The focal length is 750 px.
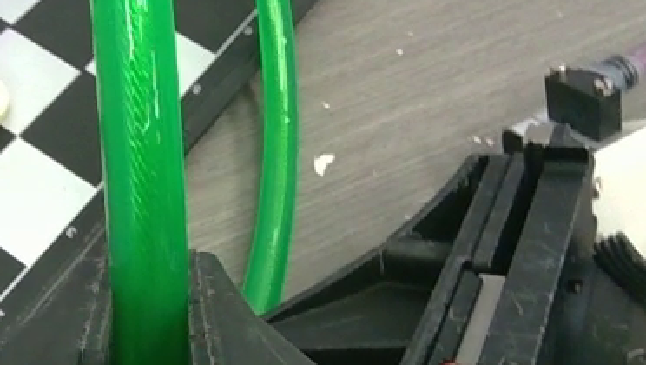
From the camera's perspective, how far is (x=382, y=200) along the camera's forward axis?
0.948ft

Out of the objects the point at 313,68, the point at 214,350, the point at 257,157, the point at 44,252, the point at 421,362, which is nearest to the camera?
the point at 214,350

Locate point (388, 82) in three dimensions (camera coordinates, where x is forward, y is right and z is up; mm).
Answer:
(319, 25, 41)

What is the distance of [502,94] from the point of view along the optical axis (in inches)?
12.88

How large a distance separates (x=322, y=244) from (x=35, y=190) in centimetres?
10.3

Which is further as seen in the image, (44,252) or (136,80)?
(44,252)

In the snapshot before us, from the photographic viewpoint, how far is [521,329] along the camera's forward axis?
16.3cm

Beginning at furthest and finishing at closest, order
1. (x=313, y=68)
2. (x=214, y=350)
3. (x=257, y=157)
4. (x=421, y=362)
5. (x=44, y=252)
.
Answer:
(x=313, y=68)
(x=257, y=157)
(x=44, y=252)
(x=421, y=362)
(x=214, y=350)

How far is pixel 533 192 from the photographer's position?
21.2 centimetres

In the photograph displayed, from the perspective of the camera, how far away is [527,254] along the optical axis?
0.589 ft

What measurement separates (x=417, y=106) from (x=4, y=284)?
0.176 metres

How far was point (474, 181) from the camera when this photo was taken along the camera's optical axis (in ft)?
0.725

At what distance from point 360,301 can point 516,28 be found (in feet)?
0.614

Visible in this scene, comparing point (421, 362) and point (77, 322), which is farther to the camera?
point (421, 362)

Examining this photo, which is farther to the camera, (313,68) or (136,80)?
(313,68)

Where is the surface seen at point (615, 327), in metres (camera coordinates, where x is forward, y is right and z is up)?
(0.173, 0.060, -0.030)

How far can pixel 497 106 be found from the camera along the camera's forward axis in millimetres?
324

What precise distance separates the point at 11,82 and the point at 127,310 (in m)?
0.178

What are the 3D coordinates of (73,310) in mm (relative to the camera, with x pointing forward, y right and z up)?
(104, -36, -18)

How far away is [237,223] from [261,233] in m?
0.027

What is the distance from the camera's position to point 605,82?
0.822 feet

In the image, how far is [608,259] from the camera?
18.6cm
